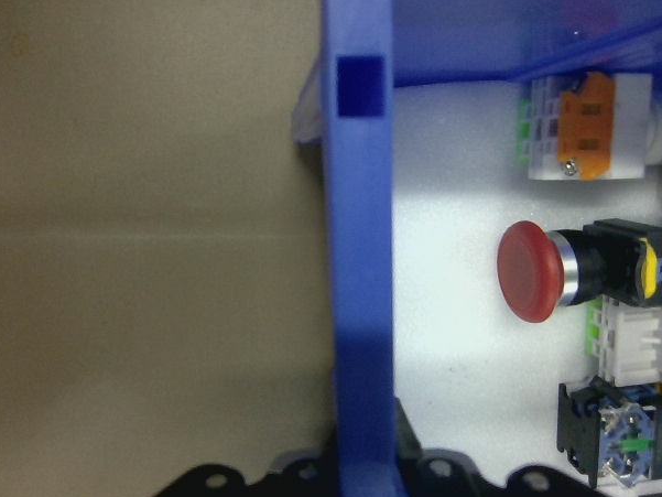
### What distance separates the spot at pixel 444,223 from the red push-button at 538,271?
The red push-button at 538,271 lies at a distance from the spot at pixel 444,223 of about 4.7 cm.

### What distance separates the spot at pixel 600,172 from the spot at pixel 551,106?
The spot at pixel 551,106 lies at a distance from the spot at pixel 600,172 of about 3.4 cm.

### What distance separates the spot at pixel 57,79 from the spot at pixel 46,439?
The spot at pixel 46,439 lies at a distance from the spot at pixel 57,79 of about 16.2 cm.

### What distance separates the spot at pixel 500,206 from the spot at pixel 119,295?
The spot at pixel 119,295 lies at a distance from the spot at pixel 500,206 of about 18.1 cm.

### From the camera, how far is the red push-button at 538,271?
Relative to the camera, the red push-button at 538,271 sits at a depth of 21.6 cm.

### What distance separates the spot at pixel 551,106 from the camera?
The range from the camera to the spot at pixel 551,106 is 21.2 cm.

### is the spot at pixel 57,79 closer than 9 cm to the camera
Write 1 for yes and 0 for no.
0

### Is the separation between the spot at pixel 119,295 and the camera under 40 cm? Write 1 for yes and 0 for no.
1

